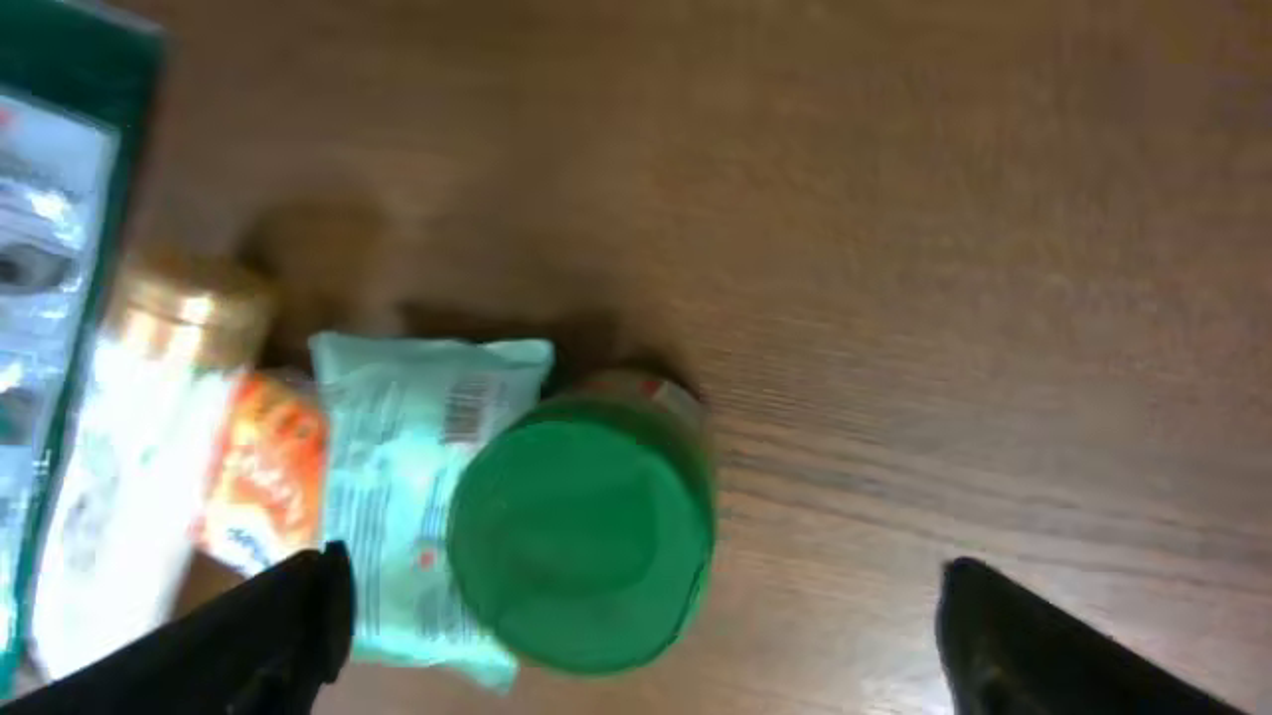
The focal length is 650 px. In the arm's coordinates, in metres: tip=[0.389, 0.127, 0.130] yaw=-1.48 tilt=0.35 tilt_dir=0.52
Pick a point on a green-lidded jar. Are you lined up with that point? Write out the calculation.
Green-lidded jar: pixel (581, 545)
Where the gripper would land: (666, 479)
Offset right in the image ≈ -0.021 m
Offset up in the image ≈ -0.017 m
Image right, in the arm's axes = (cos(yaw), sin(yaw)) = (cos(-1.48), sin(-1.48)) = (0.091, -0.996)
Image up, in the arm's axes = (-sin(yaw), cos(yaw)) = (0.996, 0.091)
Move = offset right · image right + offset up · image up = -0.021 · (0.091, -0.996) + (-0.017) · (0.996, 0.091) = (-0.019, 0.019) m
Target = tip + move = (0.389, 0.127) + (-0.019, 0.019) = (0.370, 0.146) m
Length of the move = √((-0.019)² + 0.019²) = 0.027 m
Lined up (within 0.02 m)? 0.027 ≥ 0.02, so no
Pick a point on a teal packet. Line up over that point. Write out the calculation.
Teal packet: pixel (422, 396)
Where the gripper would land: (666, 479)
Offset right in the image ≈ -0.086 m
Offset up in the image ≈ 0.009 m
Image right, in the arm's axes = (cos(yaw), sin(yaw)) = (cos(-1.48), sin(-1.48)) = (0.091, -0.996)
Image up, in the arm's axes = (-sin(yaw), cos(yaw)) = (0.996, 0.091)
Move = offset right · image right + offset up · image up = -0.086 · (0.091, -0.996) + 0.009 · (0.996, 0.091) = (0.001, 0.086) m
Target = tip + move = (0.389, 0.127) + (0.001, 0.086) = (0.390, 0.213) m
Length of the move = √(0.001² + 0.086²) = 0.086 m
Lined up to begin with (within 0.02 m)? 0.086 ≥ 0.02, so no
